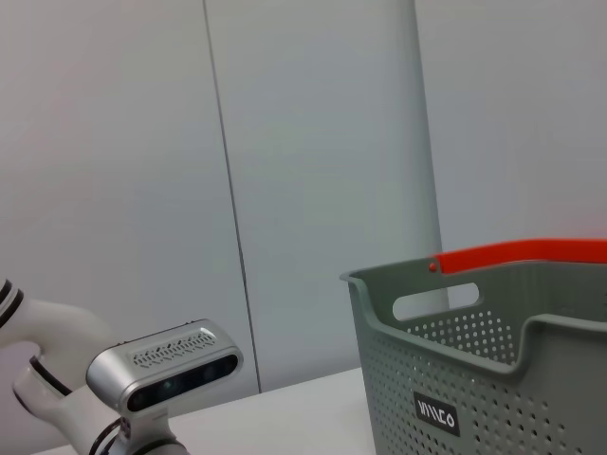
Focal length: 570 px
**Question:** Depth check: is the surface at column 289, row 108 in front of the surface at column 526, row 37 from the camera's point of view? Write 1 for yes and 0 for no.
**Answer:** 0

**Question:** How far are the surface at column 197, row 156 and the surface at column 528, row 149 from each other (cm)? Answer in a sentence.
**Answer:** I'd say 45.3 cm.

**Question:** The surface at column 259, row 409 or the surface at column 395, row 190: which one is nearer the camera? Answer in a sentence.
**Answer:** That's the surface at column 259, row 409.

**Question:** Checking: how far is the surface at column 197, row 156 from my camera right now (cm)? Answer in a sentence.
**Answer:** The surface at column 197, row 156 sits about 84.1 cm away.

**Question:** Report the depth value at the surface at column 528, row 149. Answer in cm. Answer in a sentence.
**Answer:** That's 73.2 cm.

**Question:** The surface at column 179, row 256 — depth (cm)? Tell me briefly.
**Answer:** Close to 83.8 cm.

